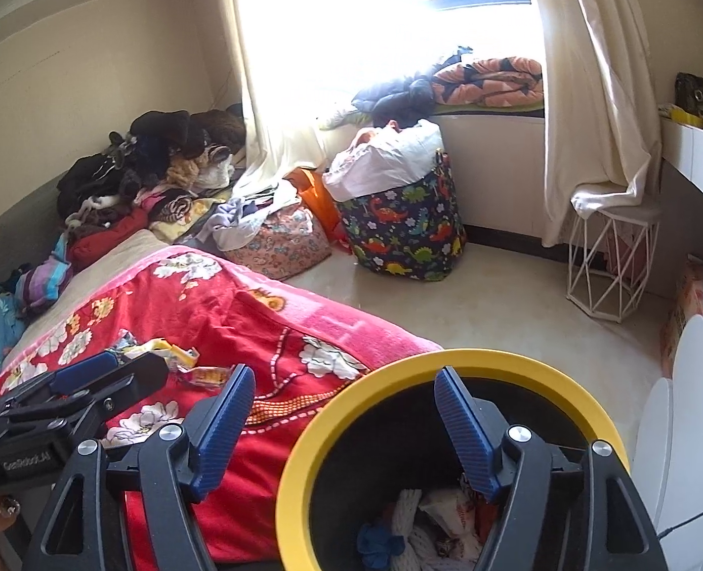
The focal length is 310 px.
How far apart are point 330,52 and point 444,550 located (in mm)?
2388

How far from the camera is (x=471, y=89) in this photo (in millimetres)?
1052

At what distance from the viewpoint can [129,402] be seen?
10.0cm

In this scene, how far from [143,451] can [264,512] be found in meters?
0.22

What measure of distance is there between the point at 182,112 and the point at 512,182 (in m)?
1.82

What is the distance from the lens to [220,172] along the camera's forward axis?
160.8cm

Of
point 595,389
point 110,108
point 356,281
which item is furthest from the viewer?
point 110,108

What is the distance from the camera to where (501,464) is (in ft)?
0.21

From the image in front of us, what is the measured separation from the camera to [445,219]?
119.0cm

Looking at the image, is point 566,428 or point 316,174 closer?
point 566,428

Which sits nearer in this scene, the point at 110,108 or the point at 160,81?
the point at 110,108

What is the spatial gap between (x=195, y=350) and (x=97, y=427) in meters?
0.33

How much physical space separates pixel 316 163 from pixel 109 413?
1779mm

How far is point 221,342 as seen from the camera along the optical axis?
359 millimetres

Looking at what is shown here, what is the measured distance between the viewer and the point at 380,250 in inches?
50.60

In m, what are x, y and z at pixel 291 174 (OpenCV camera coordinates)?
(-0.326, -0.615, 1.617)

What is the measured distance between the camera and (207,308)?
44.4 centimetres

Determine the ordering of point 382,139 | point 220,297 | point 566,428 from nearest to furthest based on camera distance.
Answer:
point 566,428, point 220,297, point 382,139

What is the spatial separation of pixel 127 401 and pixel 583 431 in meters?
0.31

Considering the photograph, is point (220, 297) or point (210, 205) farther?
point (210, 205)

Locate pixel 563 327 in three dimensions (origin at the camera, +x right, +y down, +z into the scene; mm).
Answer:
(746, 143, 903)

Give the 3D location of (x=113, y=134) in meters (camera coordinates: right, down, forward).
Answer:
(-1.721, -1.114, 1.556)

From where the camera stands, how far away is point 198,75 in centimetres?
202.0
